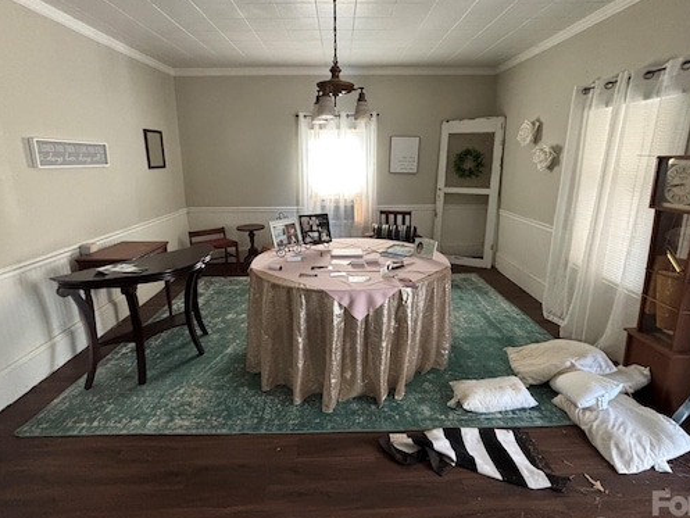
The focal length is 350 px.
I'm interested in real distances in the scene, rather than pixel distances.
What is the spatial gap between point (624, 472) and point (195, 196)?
5111 mm

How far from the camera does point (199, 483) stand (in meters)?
1.74

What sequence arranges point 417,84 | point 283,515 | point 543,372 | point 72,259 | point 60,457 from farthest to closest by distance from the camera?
point 417,84 > point 72,259 > point 543,372 > point 60,457 > point 283,515

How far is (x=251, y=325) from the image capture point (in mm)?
2384

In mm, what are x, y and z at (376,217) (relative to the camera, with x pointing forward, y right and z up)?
(4897, 464, 608)

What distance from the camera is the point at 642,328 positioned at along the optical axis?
2280mm

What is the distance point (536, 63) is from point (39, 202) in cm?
470

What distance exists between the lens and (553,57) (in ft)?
10.8

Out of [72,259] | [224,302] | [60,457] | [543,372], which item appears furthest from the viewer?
[224,302]

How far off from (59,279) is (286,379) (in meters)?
1.56

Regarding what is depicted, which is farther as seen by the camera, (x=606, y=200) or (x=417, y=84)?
(x=417, y=84)

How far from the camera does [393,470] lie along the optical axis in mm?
1789

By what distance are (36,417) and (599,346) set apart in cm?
382

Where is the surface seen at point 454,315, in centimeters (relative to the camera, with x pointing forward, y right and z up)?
(338, 107, -54)

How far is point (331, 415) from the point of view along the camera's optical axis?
83.9 inches

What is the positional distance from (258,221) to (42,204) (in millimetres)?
2693

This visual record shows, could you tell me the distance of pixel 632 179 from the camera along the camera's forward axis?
2347 millimetres

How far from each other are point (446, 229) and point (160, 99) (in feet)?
13.5

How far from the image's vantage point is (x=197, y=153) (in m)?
4.74

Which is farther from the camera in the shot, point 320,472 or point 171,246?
point 171,246

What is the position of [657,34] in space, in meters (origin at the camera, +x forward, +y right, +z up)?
(2.17, 2.07, 1.49)

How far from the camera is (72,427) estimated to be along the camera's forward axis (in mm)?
2086

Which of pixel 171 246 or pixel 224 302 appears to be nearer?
pixel 224 302
